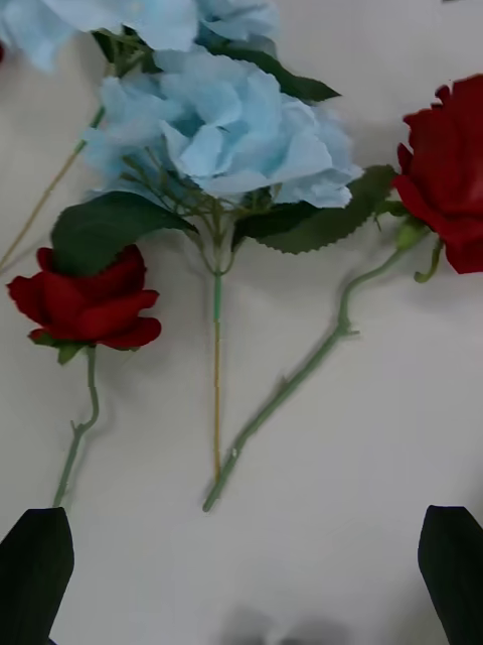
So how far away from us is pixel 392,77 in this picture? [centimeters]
24.5 centimeters
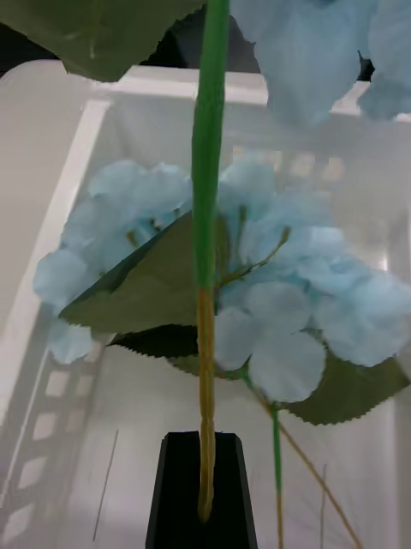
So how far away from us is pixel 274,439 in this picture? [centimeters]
25.7 centimeters
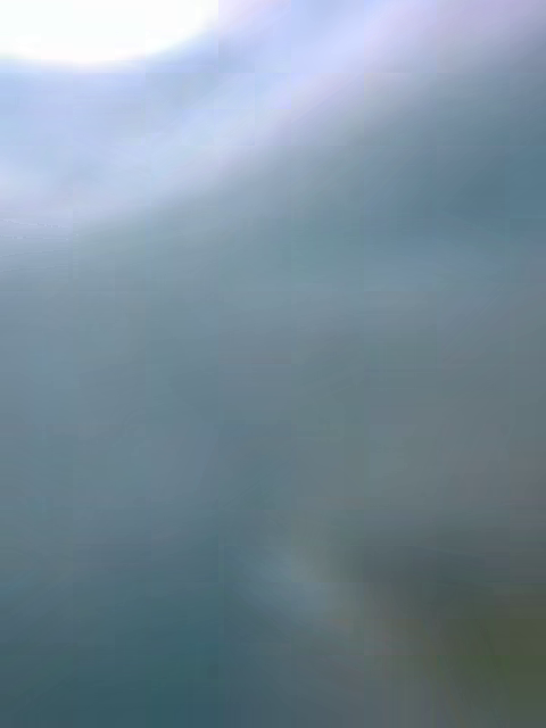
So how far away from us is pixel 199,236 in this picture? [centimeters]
13.9 centimeters
